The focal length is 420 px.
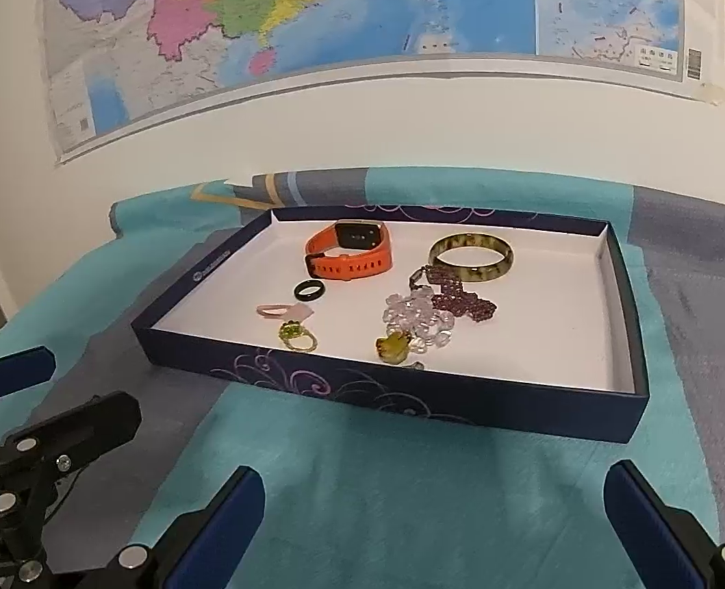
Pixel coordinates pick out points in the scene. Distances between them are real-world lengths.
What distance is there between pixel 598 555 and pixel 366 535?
0.09 meters

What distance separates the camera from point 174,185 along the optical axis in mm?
536

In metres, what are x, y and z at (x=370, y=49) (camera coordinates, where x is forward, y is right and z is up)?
(0.360, -0.002, 0.239)

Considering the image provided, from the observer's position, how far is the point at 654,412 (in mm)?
162

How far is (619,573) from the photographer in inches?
4.10

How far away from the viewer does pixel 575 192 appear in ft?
1.09

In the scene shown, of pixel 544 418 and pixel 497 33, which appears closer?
pixel 544 418

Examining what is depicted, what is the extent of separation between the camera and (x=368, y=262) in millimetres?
299

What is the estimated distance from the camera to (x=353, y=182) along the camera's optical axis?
415mm

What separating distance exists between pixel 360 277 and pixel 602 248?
0.19 m

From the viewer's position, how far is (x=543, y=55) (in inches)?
11.93

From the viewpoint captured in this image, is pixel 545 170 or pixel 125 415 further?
pixel 545 170

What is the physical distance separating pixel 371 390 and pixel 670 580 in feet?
0.49

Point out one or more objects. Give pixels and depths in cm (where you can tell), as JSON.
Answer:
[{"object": "mottled bangle", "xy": [471, 256]}, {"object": "green ring", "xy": [298, 336]}, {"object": "orange watch", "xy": [349, 259], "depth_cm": 29.6}, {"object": "dark blue tray", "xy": [625, 318], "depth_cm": 19.7}, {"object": "yellow charm", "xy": [393, 346], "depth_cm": 22.1}, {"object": "black ring", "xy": [308, 290]}]

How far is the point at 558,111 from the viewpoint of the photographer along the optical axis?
32.3 centimetres

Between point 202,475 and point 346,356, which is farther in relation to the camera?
point 346,356

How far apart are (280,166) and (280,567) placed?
41.4cm

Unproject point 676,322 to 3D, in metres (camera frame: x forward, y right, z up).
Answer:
(0.212, 0.197, -0.011)
